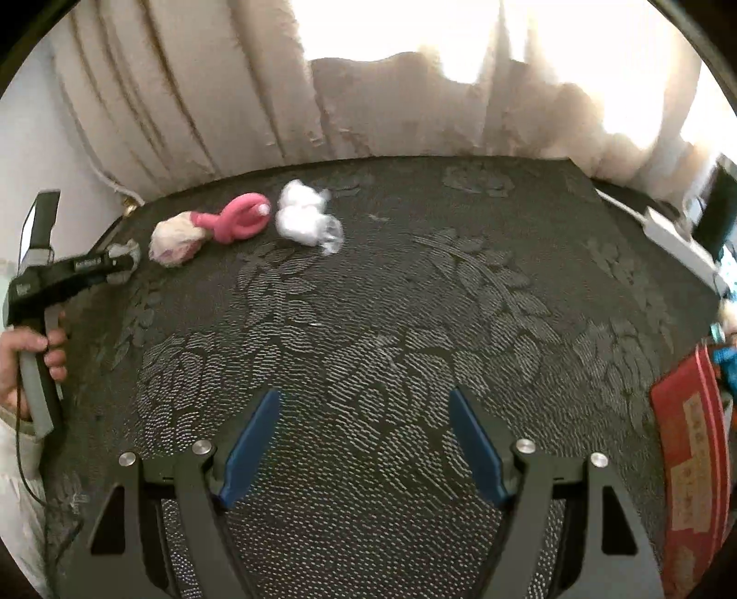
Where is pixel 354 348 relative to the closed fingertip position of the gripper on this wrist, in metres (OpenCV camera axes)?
(-0.006, -0.016, 0.040)

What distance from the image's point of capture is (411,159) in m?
0.330

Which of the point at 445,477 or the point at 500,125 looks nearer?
the point at 445,477

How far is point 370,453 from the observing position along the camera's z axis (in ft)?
0.423

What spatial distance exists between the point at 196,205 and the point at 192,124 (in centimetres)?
13.6

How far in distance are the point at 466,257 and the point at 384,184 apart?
5.45 inches

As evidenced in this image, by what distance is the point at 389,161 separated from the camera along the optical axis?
1.100ft

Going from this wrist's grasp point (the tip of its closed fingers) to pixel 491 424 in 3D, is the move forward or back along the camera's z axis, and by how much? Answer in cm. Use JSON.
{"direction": "back", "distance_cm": 4.8}

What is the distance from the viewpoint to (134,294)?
0.236 m

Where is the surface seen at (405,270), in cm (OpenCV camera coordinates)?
(3.1, -3.2, 20.4)

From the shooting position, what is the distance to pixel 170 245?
22.2 centimetres

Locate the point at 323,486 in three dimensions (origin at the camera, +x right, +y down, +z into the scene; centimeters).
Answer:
(-2.0, 8.5, 12.0)

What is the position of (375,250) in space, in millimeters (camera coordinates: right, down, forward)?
(10, -50, 221)

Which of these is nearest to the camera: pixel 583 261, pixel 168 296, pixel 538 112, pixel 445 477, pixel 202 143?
pixel 445 477

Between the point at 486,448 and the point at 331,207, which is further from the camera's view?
the point at 331,207

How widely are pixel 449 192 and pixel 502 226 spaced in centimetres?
7.1

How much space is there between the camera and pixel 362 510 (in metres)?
0.111

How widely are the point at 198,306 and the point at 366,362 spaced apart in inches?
5.99

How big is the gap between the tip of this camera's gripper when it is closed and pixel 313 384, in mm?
40

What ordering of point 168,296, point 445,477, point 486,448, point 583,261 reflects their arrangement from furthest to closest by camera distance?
point 168,296 → point 583,261 → point 445,477 → point 486,448

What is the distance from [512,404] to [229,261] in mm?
252

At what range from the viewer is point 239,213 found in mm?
231

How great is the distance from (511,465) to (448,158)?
36.7 cm

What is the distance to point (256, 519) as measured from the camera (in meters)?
0.109

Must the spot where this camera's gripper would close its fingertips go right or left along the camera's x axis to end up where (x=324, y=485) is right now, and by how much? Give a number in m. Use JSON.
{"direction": "left", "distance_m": 0.020}

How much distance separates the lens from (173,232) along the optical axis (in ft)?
0.721

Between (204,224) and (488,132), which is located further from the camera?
(488,132)
